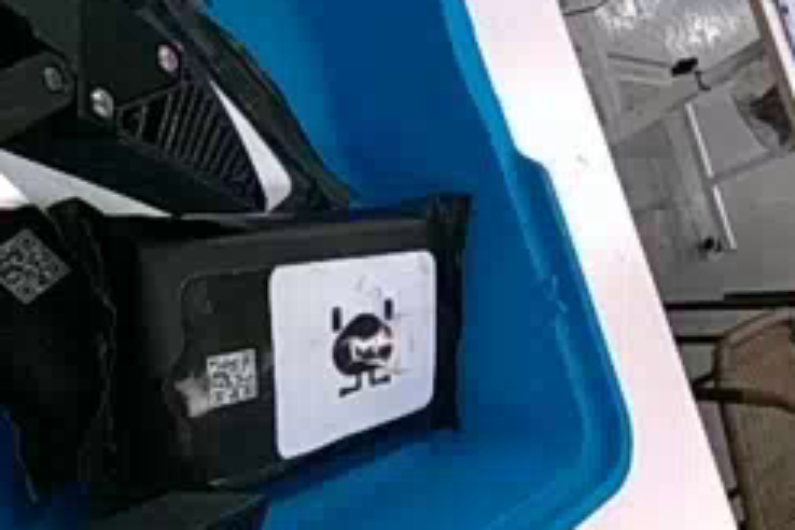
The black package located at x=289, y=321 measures 6.5 centimetres across.
